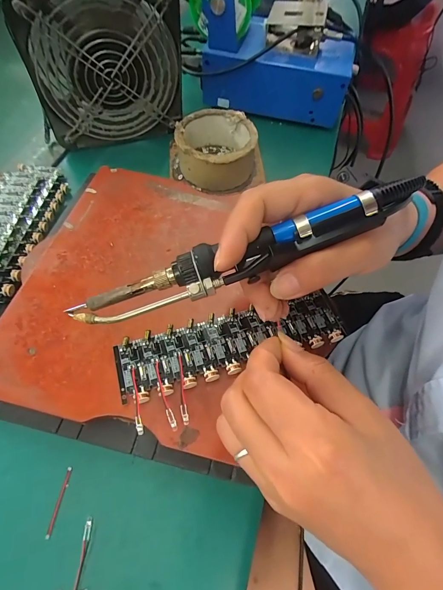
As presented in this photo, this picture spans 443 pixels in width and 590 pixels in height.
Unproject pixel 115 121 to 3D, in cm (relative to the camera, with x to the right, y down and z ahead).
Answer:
(-12.2, -20.0, 37.3)

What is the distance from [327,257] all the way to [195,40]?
1.431 ft

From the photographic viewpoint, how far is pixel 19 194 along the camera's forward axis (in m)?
0.318

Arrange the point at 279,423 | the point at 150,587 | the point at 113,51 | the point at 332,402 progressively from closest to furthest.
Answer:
the point at 279,423 → the point at 332,402 → the point at 150,587 → the point at 113,51

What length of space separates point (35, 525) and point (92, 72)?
1.269 ft

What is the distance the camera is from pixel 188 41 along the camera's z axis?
447 millimetres

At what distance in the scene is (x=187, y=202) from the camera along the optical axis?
30.5cm

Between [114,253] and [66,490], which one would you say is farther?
[114,253]

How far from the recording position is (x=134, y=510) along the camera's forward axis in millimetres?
213

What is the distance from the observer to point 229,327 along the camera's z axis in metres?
0.238

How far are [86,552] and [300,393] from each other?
0.173 meters

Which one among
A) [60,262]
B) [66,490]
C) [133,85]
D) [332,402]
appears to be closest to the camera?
[332,402]

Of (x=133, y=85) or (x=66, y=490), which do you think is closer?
(x=66, y=490)

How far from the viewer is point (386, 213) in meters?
0.182

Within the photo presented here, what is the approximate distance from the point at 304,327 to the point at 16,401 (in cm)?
20.1

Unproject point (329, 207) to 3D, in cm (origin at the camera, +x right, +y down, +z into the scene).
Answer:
(6.1, -5.0, 18.5)

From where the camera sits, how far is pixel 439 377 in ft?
0.682

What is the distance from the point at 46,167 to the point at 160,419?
0.314 m

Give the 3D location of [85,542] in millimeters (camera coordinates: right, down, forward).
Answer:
(-85, 155, 203)

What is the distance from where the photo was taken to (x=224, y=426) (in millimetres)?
172

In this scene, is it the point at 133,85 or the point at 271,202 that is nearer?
the point at 271,202

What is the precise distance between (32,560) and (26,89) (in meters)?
0.522

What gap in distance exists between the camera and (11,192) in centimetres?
32.0
